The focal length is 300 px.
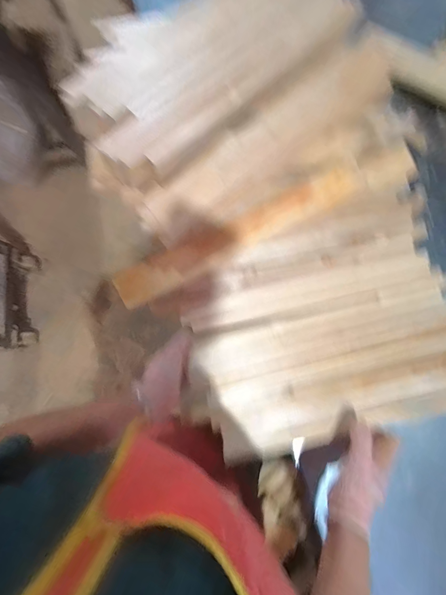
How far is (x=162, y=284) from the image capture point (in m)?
0.53

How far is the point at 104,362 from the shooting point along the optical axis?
133.2 centimetres

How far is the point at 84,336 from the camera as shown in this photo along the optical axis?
1392mm

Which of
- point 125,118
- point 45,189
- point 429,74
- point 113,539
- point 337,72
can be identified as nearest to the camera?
point 113,539

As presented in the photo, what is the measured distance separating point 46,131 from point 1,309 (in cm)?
78.2

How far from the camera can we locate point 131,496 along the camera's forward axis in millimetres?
228

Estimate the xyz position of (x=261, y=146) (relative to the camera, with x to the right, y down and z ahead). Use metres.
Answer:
(0.067, -0.260, 0.506)

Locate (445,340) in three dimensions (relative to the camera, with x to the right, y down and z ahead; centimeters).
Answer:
(41.2, 7.9, 53.6)

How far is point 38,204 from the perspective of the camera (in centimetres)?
163.4

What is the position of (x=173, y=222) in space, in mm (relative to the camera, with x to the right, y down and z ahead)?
(-82, -127, 504)

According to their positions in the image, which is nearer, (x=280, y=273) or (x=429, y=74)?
(x=280, y=273)

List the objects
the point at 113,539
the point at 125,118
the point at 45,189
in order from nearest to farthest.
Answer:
the point at 113,539 → the point at 125,118 → the point at 45,189

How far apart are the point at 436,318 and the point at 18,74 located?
1.48 metres

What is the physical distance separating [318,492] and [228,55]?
30.31 inches

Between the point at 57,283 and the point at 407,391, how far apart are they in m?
1.49

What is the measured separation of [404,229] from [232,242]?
0.35 meters

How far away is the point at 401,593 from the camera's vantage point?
21.02 inches

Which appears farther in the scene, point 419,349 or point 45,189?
point 45,189

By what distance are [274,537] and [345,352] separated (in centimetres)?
100.3

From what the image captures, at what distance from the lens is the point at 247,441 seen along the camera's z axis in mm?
505

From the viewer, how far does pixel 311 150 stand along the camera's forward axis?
534mm

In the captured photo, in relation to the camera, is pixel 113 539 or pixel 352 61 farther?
pixel 352 61

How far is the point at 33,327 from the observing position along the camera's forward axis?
1422 millimetres
